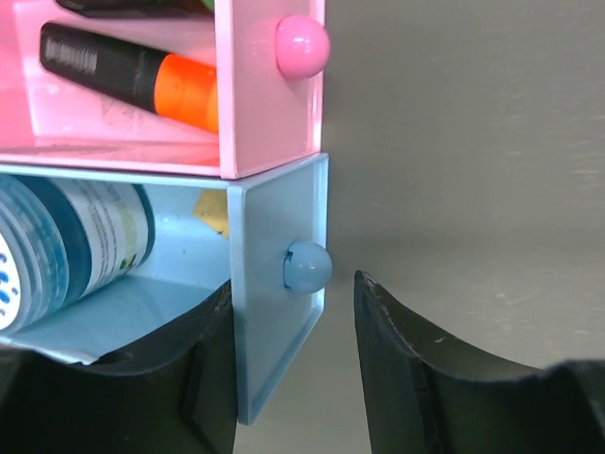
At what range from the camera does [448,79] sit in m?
0.15

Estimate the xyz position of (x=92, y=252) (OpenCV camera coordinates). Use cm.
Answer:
(-8.9, 1.1, 17.0)

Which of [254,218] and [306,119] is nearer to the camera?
[254,218]

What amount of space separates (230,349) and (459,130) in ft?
0.36

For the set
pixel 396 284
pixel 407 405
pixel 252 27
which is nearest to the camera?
pixel 407 405

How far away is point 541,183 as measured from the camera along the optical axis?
0.472ft

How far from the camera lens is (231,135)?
0.10 meters

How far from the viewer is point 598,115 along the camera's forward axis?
134 mm

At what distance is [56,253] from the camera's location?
6.08 inches

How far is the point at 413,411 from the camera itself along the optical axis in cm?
6.8

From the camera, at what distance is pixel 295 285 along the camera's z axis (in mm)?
138

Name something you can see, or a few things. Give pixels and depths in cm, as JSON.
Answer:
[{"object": "blue tray", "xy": [273, 252], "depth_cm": 12.7}, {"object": "orange-and-black highlighter", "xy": [139, 76], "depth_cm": 16.9}, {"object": "pink tray", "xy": [264, 107], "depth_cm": 11.7}]

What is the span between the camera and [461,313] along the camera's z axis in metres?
0.17

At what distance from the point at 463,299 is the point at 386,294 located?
60 mm

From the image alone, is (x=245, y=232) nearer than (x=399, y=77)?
Yes

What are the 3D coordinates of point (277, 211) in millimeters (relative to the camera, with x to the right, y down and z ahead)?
(-8, -5, 126)

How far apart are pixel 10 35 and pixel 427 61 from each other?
0.20 m

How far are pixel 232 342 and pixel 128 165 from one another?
6.0cm
